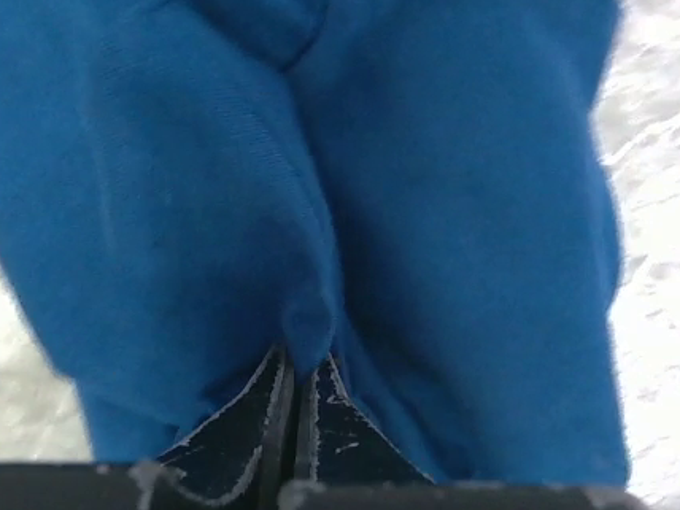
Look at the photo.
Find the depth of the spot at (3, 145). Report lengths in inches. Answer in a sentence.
The distance between the lens and the spot at (3, 145) is 5.7 inches.
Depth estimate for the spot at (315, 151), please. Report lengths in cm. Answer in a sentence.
Measured from the camera, the spot at (315, 151) is 14.9 centimetres away.
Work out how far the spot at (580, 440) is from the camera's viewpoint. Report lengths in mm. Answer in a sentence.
In this image, the depth of the spot at (580, 440) is roughly 164 millimetres.
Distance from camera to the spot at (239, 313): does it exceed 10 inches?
No.
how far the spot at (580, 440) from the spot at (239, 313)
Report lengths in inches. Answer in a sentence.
The distance of the spot at (580, 440) from the spot at (239, 313) is about 3.8 inches.
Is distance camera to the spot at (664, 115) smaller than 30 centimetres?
Yes.
